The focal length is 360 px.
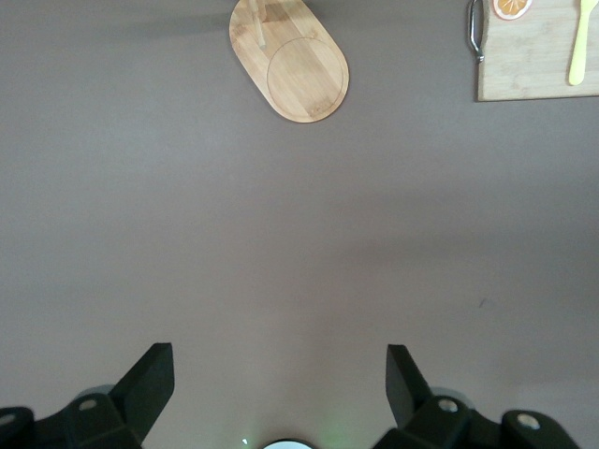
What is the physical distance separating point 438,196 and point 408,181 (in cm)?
5.9

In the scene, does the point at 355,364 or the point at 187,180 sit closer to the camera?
the point at 187,180

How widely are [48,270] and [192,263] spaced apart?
25.6 centimetres

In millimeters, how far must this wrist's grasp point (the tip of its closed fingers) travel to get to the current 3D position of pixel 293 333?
513

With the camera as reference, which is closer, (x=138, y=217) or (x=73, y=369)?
(x=138, y=217)

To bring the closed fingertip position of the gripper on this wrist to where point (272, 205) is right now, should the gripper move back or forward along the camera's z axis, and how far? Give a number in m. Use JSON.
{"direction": "forward", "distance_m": 0.452}

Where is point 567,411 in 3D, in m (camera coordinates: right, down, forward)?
(0.514, 0.354, 0.699)

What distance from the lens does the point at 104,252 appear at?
62.8cm

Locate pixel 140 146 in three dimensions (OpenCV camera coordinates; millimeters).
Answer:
(-267, -136, 596)

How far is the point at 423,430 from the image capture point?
0.094 meters

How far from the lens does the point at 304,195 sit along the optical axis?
614mm

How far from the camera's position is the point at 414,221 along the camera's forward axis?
62.5cm

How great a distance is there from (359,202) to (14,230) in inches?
23.42

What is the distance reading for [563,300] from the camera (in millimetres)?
656

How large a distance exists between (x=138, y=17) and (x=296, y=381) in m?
0.673

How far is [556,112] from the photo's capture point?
1.949 feet

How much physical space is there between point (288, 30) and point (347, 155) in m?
0.213

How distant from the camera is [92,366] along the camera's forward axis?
669 millimetres

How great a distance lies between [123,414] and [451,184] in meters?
0.603

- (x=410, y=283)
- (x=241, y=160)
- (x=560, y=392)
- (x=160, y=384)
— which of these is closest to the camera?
(x=160, y=384)

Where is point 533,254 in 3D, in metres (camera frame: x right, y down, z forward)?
(0.411, 0.047, 0.639)

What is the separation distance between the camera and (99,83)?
0.576 metres

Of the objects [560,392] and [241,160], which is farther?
[560,392]

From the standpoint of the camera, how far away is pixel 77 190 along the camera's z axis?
0.608 meters

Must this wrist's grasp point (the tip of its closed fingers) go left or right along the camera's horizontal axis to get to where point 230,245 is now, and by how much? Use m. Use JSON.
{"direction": "left", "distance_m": 0.114}

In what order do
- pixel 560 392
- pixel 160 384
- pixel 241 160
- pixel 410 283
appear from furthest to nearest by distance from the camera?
pixel 560 392 → pixel 410 283 → pixel 241 160 → pixel 160 384

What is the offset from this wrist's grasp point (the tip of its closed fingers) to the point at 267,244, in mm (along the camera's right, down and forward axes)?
(-51, -34, 465)
